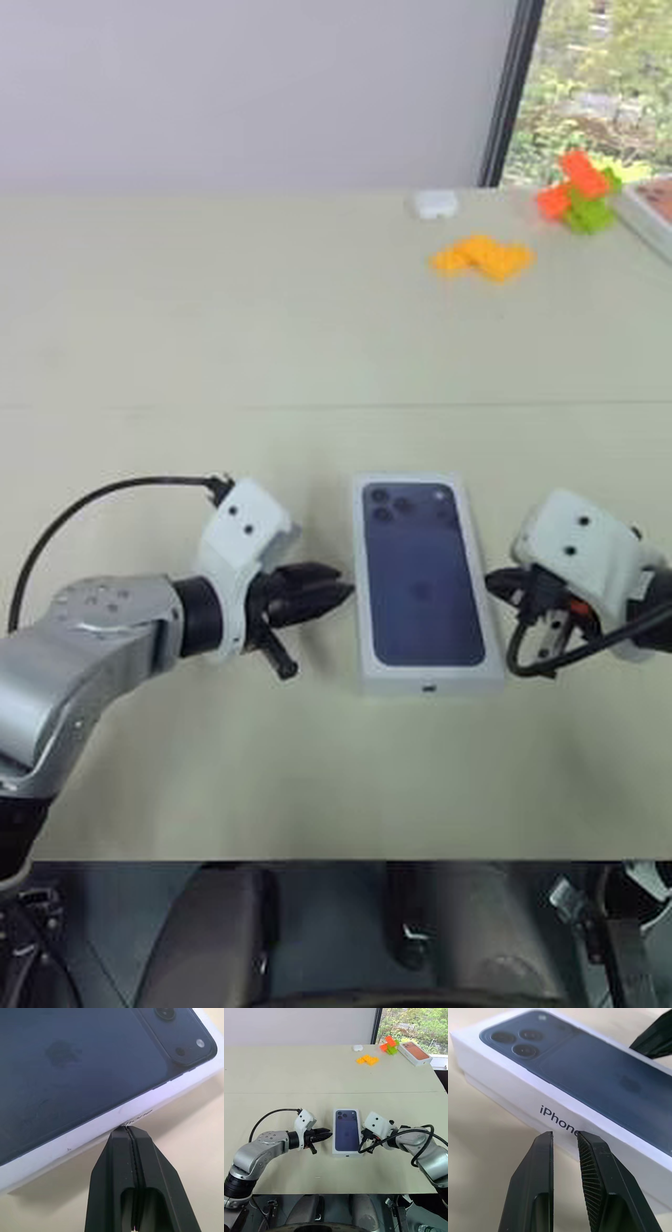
> From the camera's point of view, is the white box seen at (x=493, y=1093) or the spot at pixel (x=531, y=1101) farther away?
the white box seen at (x=493, y=1093)
> In the actual world, the spot at pixel (x=463, y=1177) is how far from the white box seen at (x=493, y=1093), in mm?
62 millimetres
> How far away does the spot at pixel (x=463, y=1177) sit from the point where this was shot, in mm?
107 millimetres
> Which would the camera see as farther away: the spot at pixel (x=528, y=1131) or the spot at pixel (x=662, y=1136)?
the spot at pixel (x=528, y=1131)
> For this image, determine the depth of the spot at pixel (x=497, y=1027). [mm]
127 millimetres
> Not the pixel distance, the real one: how far is the spot at pixel (x=656, y=1070) from the spot at pixel (x=531, y=1101), in mm?
98 millimetres
> How far is the spot at pixel (x=497, y=1027) from the spot at pixel (x=662, y=1136), in mm?
127 millimetres
> The spot at pixel (x=622, y=1132) or the spot at pixel (x=656, y=1070), which one's closer?
the spot at pixel (x=622, y=1132)
